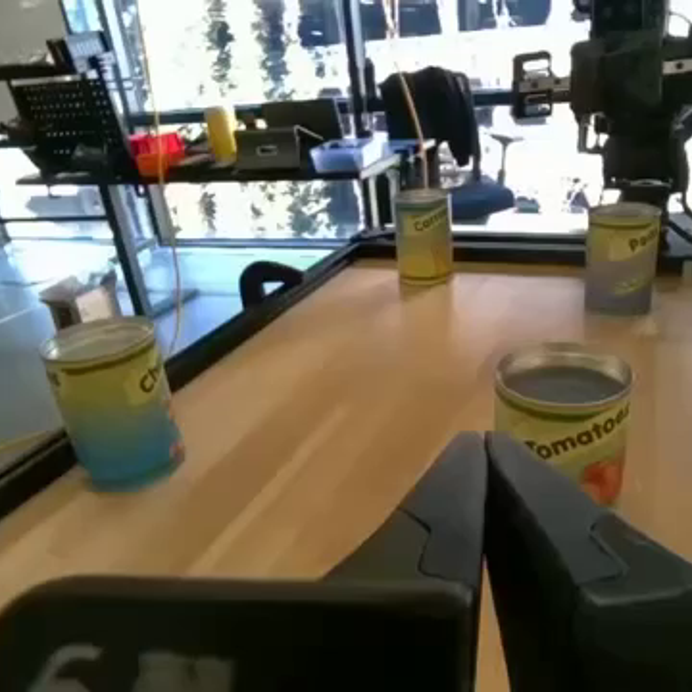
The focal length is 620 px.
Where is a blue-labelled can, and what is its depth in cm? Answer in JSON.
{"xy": [100, 354], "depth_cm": 37.1}
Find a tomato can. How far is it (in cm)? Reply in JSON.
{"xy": [562, 383], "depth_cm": 30.9}
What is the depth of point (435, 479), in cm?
8.5
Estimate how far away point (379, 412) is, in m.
0.476
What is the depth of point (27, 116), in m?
2.124
